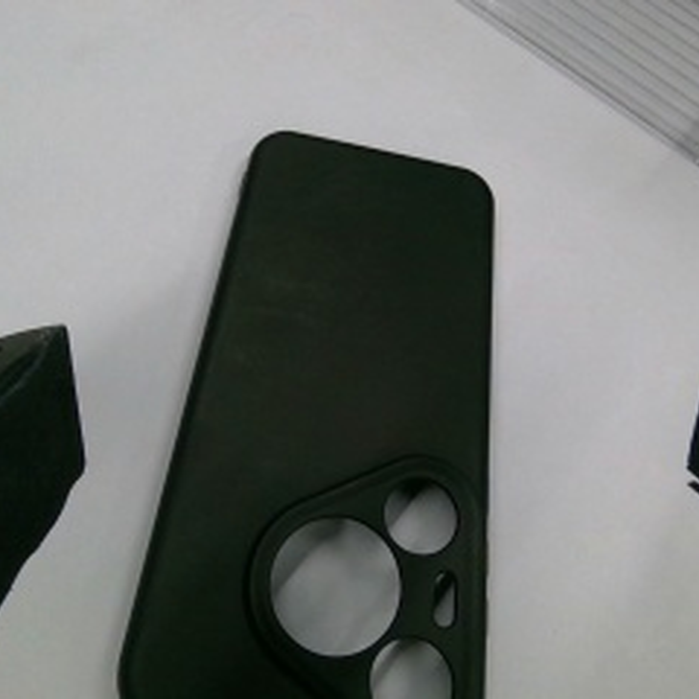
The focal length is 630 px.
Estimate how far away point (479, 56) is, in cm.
24.4
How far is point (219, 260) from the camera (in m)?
0.187
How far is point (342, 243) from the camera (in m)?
0.183
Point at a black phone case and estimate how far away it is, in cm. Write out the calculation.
Pixel: (336, 412)
Edge pixels: (183, 415), (486, 421)
Span in the image = sqrt((486 - 183)**2 + (421 - 415)**2) = 303 px
Actual span ~ 7.7 cm
Distance from the camera = focal length * actual span / span in the image = 630 * 7.7 / 303 = 16.0 cm
